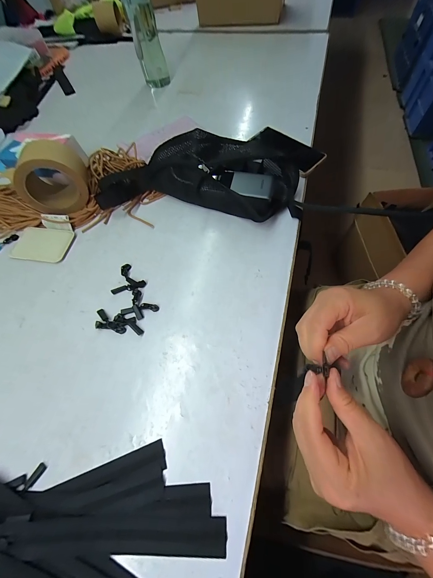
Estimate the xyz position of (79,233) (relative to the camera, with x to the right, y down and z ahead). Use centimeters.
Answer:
(-25.4, -10.6, 44.2)

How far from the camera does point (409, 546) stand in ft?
0.611

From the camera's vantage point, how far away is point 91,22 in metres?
0.762

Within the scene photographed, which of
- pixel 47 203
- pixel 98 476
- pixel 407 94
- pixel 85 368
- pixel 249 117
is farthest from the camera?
pixel 407 94

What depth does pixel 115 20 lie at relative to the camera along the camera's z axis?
0.741 m

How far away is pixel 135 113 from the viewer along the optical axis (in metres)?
0.660

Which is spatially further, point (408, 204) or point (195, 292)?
point (408, 204)

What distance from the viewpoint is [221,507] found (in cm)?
26.4

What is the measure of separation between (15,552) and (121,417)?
0.134m

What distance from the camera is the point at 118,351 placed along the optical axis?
344 millimetres

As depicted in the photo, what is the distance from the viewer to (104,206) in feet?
1.385

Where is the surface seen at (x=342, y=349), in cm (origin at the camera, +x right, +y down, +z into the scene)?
(12.3, 5.7, 22.2)

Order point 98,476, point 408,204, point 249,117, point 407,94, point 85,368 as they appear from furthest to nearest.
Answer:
point 407,94
point 408,204
point 249,117
point 85,368
point 98,476

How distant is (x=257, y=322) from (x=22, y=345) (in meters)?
0.351

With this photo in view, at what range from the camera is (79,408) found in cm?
32.0

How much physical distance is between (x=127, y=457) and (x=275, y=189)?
46.7 cm

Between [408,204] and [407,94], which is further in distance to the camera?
[407,94]

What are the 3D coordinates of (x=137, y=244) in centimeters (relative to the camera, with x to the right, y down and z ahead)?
(-13.8, -8.1, 41.6)

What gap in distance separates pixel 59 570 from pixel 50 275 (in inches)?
14.23

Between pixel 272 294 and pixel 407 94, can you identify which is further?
pixel 407 94

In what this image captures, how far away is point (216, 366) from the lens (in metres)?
0.321

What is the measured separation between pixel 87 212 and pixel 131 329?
0.824 feet

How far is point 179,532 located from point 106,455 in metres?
0.114
